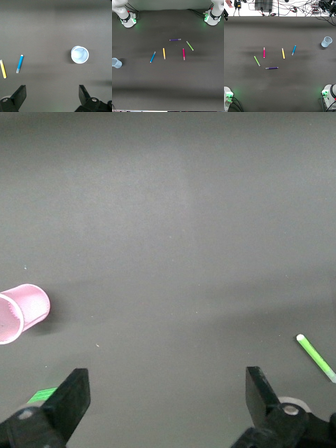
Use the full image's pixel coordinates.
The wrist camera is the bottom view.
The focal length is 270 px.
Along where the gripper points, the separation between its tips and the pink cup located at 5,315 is 31.0 cm.
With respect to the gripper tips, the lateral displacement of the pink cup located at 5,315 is 30.8 cm left.
